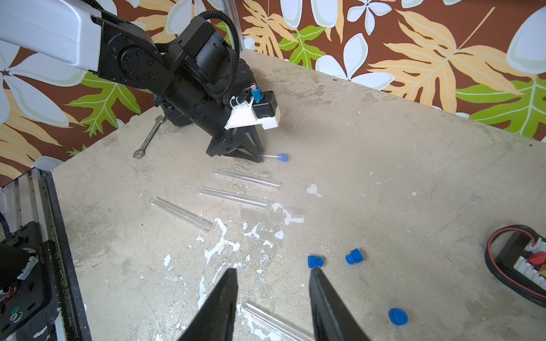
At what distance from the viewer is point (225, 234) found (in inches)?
12.99

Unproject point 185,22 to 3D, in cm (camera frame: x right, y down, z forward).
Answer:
(-27.7, -44.4, 61.5)

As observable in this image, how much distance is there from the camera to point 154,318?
0.274 meters

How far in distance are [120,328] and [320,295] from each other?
35.1cm

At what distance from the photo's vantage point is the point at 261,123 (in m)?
0.311

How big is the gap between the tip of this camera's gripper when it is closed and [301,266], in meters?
0.210

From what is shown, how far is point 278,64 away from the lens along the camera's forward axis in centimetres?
64.2

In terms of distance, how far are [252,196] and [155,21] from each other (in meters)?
0.578

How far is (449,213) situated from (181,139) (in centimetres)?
55.8

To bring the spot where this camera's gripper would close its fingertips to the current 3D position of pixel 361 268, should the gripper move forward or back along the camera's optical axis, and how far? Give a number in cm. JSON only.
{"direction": "forward", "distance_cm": 17.5}

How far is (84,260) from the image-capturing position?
34.2cm

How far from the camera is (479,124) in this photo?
0.380m

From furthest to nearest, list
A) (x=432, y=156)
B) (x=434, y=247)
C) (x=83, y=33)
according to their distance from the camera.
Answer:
(x=432, y=156) > (x=434, y=247) > (x=83, y=33)

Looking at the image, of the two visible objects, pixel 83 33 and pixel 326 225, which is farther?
pixel 326 225

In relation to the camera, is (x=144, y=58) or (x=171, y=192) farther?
(x=171, y=192)

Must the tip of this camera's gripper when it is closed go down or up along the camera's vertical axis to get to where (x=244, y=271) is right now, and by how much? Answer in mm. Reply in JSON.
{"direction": "down", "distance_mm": 94}

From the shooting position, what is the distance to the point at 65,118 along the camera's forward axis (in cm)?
51.5

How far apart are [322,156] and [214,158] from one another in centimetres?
23.6

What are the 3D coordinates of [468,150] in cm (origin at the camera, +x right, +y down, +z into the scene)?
(36.1, -3.4, 35.0)

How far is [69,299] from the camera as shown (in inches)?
12.18

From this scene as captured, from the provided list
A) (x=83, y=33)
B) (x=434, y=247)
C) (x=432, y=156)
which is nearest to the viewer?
(x=83, y=33)

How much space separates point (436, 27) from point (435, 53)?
1.70 inches

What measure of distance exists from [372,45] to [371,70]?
5.4 cm

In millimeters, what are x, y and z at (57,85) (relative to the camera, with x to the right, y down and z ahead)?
(-537, -197, 479)

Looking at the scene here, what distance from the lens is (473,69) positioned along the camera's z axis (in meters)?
0.358

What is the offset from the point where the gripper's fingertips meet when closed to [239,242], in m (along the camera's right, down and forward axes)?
(-0.054, 0.062, 0.222)

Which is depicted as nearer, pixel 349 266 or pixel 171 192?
pixel 349 266
